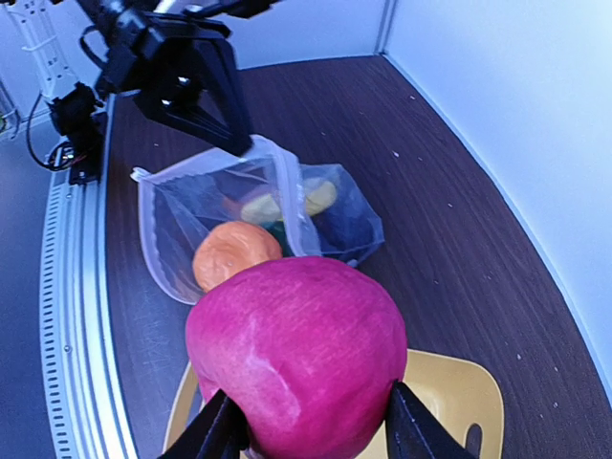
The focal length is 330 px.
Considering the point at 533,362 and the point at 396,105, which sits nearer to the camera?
the point at 533,362

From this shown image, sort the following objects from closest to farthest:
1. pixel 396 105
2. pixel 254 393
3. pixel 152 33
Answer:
pixel 254 393, pixel 152 33, pixel 396 105

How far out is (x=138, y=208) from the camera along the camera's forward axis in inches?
18.58

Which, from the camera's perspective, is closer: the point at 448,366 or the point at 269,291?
the point at 269,291

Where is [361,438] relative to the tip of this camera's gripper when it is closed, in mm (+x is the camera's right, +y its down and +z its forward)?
(13, 6, -13)

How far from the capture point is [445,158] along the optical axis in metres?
0.592

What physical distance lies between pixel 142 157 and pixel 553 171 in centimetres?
73.6

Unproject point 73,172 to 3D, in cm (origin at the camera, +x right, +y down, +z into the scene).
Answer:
(-44.4, -10.3, 48.8)

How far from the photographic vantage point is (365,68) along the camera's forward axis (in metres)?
0.742

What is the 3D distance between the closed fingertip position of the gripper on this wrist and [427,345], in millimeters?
362

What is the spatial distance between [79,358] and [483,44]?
870 millimetres

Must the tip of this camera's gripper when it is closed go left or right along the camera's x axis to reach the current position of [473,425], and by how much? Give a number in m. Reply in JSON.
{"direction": "right", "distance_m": 0.178}

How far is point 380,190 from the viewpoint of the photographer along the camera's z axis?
0.533 m

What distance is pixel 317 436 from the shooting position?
0.070 metres

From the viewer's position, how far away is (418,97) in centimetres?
69.8

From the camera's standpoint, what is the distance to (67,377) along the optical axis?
12.65 inches

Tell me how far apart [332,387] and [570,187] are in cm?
57.1

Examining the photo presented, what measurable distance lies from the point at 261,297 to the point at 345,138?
547 millimetres

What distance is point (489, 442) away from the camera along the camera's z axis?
24.6 centimetres

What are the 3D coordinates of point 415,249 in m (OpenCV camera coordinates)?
(0.160, 0.033, 0.478)

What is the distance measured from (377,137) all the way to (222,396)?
0.586 metres

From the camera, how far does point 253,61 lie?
722 millimetres

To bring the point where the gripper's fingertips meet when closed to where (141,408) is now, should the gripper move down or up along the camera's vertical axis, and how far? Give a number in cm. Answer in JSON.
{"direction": "down", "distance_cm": 17.1}

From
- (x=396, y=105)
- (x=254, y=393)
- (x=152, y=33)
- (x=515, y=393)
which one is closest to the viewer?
(x=254, y=393)

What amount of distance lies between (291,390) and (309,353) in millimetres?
10

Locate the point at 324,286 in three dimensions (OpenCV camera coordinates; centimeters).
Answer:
(0.4, 1.7, 9.0)

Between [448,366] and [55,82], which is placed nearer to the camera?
[448,366]
